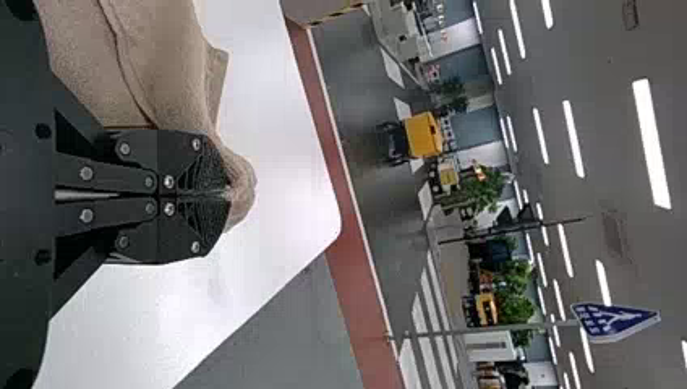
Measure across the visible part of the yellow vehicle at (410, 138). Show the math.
Real span: about 76.0 cm
Endpoints: (387, 145), (442, 131)
Span in the image = sqrt((442 - 387)^2 + (145 - 131)^2) = 57 px
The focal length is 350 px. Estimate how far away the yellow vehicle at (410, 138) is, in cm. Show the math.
Depth = focal length * real span / span in the image = 350 * 76.0 / 57 = 466.7 cm
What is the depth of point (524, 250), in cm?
1216.2
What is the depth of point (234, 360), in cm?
142.6
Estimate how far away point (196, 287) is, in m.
0.290
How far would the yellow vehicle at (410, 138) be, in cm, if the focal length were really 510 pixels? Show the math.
Depth = focal length * real span / span in the image = 510 * 76.0 / 57 = 680.0 cm
